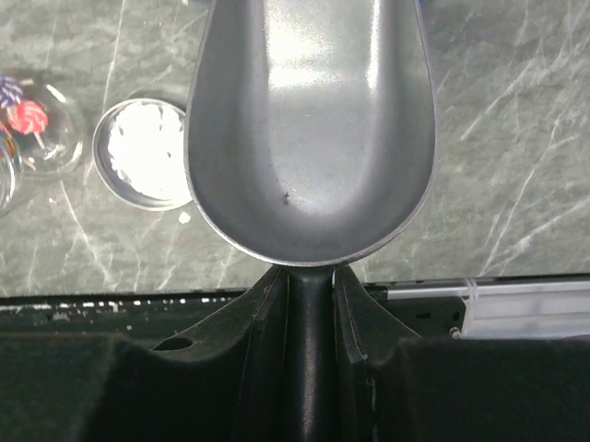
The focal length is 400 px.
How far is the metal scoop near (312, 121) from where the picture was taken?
That's 15.8cm.

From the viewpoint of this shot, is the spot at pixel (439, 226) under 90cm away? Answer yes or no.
yes

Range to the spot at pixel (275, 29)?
It's about 15.5cm away.

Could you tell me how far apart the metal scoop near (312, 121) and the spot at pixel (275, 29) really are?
Looks like 3.8cm.

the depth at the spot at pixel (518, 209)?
It's 35.8cm away.

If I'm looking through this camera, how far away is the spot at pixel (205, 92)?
Estimated at 14.0cm.

